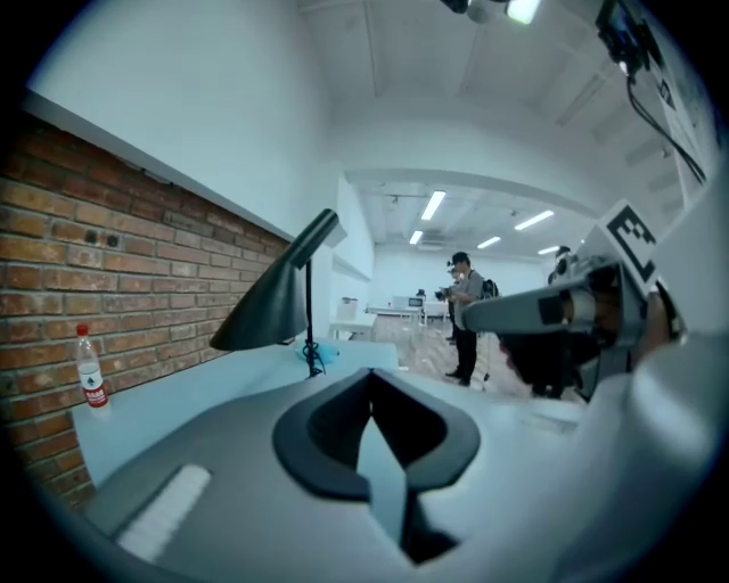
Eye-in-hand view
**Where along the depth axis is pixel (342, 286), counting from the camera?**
2.6 m

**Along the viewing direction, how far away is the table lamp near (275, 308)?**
0.2 m

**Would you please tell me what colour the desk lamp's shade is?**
The desk lamp's shade is black.

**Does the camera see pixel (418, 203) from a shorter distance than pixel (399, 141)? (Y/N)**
N

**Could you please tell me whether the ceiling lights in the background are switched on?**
Yes, they are on.

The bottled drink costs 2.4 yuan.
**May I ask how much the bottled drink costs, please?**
The bottled drink costs 2.4 yuan.

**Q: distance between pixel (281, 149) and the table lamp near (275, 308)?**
1.0 m

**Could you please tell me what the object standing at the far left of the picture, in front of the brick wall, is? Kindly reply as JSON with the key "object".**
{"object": "bottle"}

